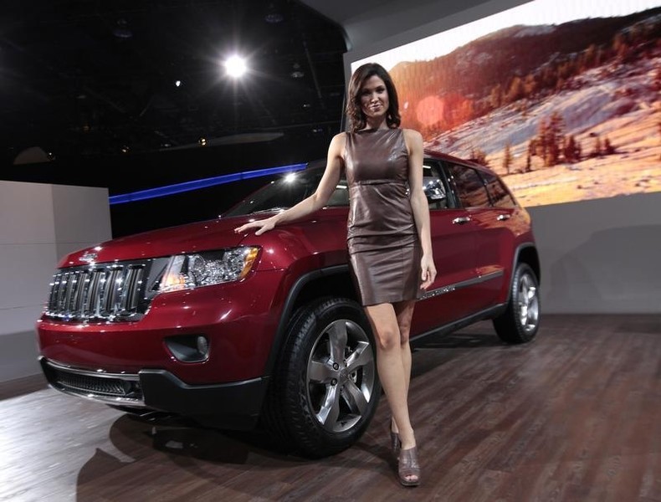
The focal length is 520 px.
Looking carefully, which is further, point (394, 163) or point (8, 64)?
point (8, 64)

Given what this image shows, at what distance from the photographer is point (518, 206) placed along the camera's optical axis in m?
4.52

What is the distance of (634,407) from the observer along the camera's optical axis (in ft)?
9.00

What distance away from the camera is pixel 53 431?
3.08 metres

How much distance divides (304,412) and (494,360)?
88.0 inches

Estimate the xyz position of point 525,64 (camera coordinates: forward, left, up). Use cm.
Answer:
(604, -227, 216)

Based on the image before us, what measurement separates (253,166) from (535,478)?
14.2 m

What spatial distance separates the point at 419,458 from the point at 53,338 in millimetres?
1739

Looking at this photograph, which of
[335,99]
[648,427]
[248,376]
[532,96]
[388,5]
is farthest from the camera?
[335,99]

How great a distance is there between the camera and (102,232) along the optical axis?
6.83 metres

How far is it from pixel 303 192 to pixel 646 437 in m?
2.12

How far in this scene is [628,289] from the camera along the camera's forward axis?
557 centimetres

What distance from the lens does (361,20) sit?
751cm

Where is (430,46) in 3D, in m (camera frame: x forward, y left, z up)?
(6.76, -1.30, 2.67)

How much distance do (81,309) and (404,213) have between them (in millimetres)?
1524

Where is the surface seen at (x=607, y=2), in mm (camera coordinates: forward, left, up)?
(5473, -2925, 2625)

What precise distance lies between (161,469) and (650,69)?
565cm

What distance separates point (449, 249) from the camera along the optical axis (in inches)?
126

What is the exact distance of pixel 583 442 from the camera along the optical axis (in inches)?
92.6

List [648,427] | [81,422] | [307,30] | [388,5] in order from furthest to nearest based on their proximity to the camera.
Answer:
[307,30], [388,5], [81,422], [648,427]

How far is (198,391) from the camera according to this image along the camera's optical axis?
2004 millimetres

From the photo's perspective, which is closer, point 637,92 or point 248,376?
point 248,376

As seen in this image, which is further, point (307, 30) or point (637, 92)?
point (307, 30)
